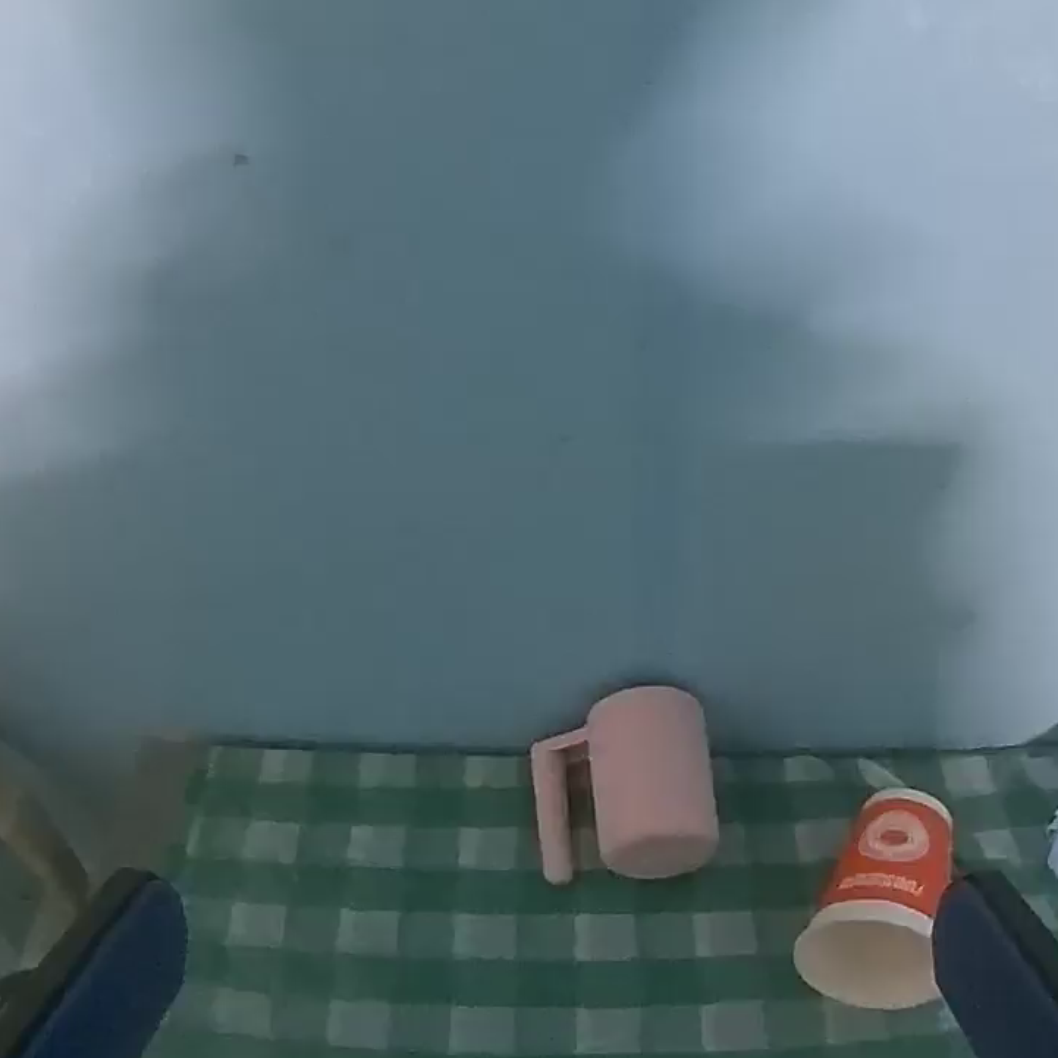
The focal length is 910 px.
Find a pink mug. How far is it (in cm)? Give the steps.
Position in the image: (646, 738)
Edge pixels: (611, 695), (635, 878)
Span in pixels = sqrt((635 - 611)^2 + (878 - 695)^2) = 185 px
Real span ≈ 10.9 cm
Depth = focal length * real span / span in pixels = 910 * 10.9 / 185 = 53.6 cm
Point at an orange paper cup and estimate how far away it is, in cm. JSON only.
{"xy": [866, 951], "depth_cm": 44.2}
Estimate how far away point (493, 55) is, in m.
0.291
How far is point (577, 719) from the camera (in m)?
0.568
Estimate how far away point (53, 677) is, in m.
0.565
